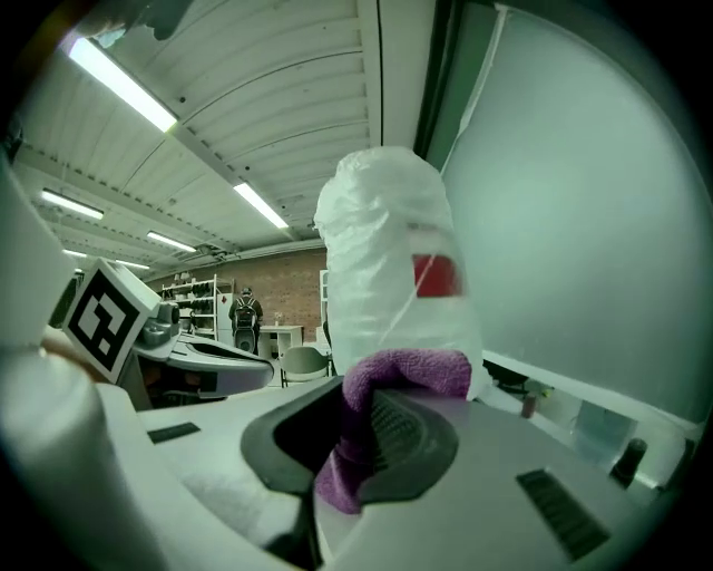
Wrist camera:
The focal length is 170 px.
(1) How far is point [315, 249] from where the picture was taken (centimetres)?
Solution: Roughly 363.6cm.
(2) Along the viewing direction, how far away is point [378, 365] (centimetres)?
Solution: That's 8.8cm.
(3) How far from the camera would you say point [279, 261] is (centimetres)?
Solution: Maybe 370.9cm.
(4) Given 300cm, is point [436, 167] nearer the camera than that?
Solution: yep
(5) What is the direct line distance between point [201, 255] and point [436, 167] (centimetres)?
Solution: Looks like 517.2cm.
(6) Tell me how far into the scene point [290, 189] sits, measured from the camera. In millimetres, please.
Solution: Looks like 2197mm.
